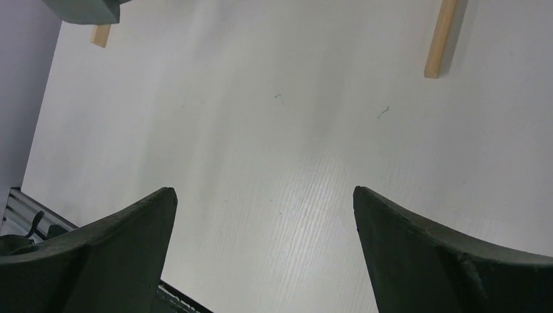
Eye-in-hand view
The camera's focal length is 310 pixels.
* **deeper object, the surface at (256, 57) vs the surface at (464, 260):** surface at (256, 57)
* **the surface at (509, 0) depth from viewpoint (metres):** 0.305
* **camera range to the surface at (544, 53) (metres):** 0.288
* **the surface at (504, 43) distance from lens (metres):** 0.303
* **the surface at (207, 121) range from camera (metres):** 0.459
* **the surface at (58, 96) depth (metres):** 0.654
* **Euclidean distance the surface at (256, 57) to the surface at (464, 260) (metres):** 0.405
